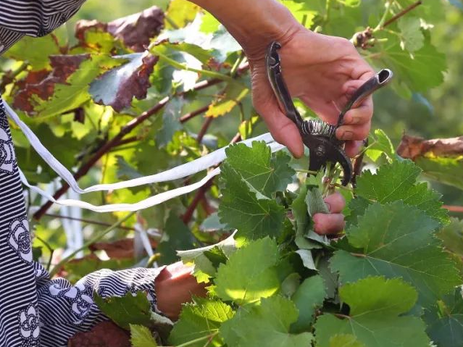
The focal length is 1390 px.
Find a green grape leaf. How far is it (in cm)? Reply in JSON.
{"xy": [397, 251], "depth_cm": 163.8}
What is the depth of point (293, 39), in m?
1.812
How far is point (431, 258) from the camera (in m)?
1.644
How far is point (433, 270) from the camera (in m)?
1.644
